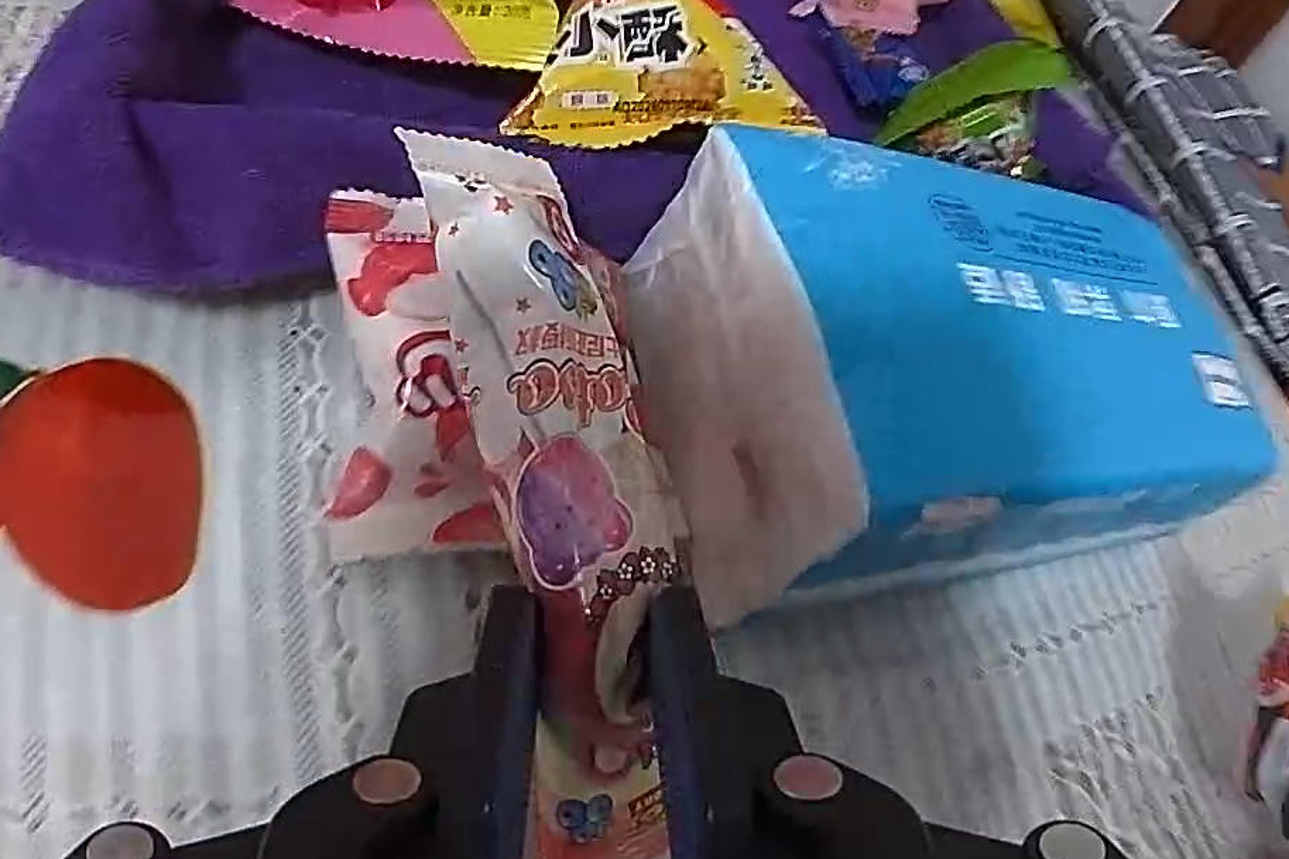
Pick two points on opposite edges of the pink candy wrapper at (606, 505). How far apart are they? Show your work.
Physical size ≈ 2.4 cm
Opposite edges: (504, 525), (670, 494)
Apparent size = √((670 - 504)² + (525 - 494)²) = 169 px
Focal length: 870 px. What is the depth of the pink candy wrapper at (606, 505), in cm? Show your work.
Depth = focal length · physical size / apparent size = 870 · 2.4 / 169 = 12.4 cm
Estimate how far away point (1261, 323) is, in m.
0.317
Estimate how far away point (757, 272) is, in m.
0.151
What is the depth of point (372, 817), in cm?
6.8
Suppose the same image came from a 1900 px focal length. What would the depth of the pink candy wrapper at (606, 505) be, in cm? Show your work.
Depth = focal length · physical size / apparent size = 1900 · 2.4 / 169 = 27.0 cm
